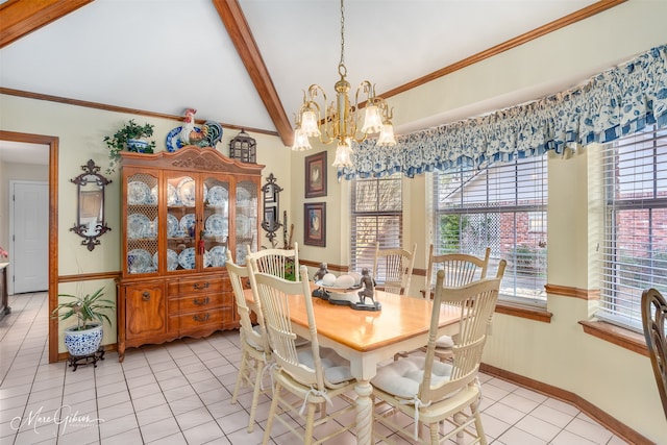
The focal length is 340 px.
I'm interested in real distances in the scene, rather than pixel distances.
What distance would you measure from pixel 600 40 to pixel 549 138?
636 millimetres

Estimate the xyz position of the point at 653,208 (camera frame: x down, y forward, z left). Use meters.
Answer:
(-0.08, 2.11, -1.96)

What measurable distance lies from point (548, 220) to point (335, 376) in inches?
79.3

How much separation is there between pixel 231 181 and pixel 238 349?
1822mm

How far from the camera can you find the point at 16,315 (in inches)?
191

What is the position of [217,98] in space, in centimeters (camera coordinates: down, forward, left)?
(-139, 387, 131)

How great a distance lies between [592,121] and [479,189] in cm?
111

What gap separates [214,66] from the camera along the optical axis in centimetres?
350

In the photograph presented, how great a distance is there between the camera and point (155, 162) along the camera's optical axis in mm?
3453

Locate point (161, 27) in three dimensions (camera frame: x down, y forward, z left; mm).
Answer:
(-1694, 2990, 1499)

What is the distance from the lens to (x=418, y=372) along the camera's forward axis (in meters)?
1.93

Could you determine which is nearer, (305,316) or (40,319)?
(305,316)

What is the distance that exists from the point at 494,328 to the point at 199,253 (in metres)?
2.99

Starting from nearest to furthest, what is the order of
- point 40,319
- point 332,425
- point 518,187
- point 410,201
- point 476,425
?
point 476,425 → point 332,425 → point 518,187 → point 410,201 → point 40,319

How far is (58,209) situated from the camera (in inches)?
130

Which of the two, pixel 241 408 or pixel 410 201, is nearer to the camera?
pixel 241 408

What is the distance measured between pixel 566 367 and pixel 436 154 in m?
1.98

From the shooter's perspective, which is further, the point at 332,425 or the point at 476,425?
the point at 332,425

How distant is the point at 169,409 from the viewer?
2.45 m

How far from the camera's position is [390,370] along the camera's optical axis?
6.37 feet

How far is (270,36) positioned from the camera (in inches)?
128

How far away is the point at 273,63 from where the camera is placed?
11.8 ft

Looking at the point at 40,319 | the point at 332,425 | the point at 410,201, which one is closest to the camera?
the point at 332,425
